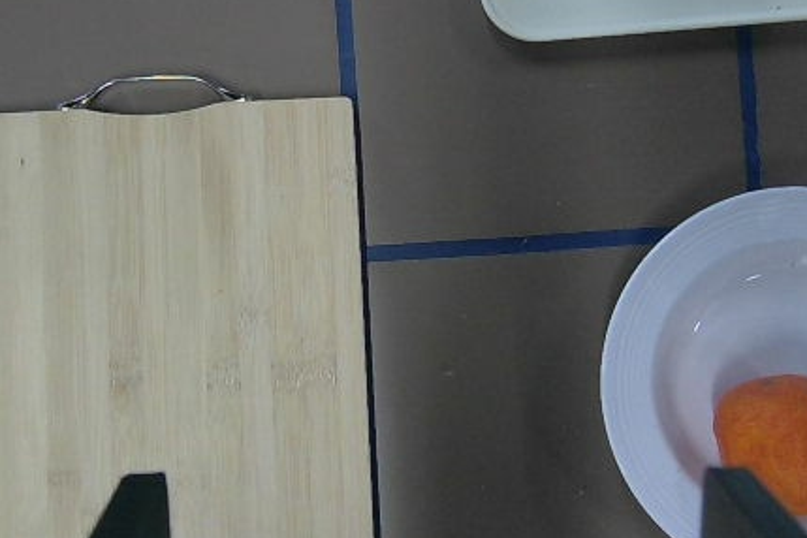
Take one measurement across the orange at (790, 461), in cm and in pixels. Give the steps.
Actual size ≈ 7.4 cm
Edge pixels: (769, 377), (804, 514)
Size in the image = √((804 − 769)² + (514 − 377)²) = 141 px
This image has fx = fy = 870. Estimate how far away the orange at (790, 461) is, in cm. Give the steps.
Distance = focal length × actual size ÷ size in the image = 870 × 7.4 ÷ 141 = 45.7 cm
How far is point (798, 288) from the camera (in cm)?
51.9
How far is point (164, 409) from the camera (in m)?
0.530
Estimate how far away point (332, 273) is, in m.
0.531
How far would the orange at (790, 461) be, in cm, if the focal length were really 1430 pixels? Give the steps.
Distance = focal length × actual size ÷ size in the image = 1430 × 7.4 ÷ 141 = 75.0 cm
